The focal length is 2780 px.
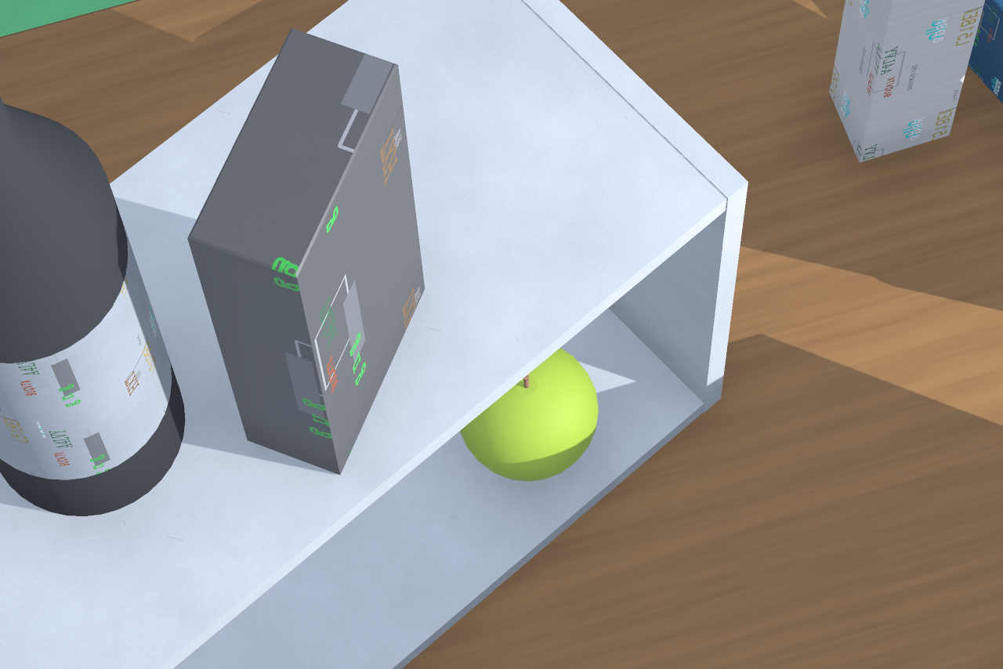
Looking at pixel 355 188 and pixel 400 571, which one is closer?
pixel 355 188

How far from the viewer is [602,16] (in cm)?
140.7

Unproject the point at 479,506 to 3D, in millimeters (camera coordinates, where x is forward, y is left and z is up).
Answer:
(1292, 10, -80)

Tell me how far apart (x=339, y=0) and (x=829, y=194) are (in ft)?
0.879

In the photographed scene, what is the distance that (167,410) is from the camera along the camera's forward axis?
3.406ft

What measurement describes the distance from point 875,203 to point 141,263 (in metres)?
0.417

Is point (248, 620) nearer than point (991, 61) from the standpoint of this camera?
Yes

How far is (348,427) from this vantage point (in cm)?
105.0

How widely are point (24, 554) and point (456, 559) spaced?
0.908ft

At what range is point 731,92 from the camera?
4.552ft

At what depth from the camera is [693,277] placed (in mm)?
1205

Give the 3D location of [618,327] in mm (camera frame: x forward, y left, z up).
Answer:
(1326, -56, 4)

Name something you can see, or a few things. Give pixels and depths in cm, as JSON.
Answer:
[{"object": "box", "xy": [313, 249], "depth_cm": 90.7}]

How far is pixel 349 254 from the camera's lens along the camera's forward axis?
95.7 cm

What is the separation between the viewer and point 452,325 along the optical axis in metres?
1.090

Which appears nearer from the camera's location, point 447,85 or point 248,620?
point 447,85

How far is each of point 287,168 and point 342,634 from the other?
402mm

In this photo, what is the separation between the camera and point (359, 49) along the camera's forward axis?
1141 millimetres
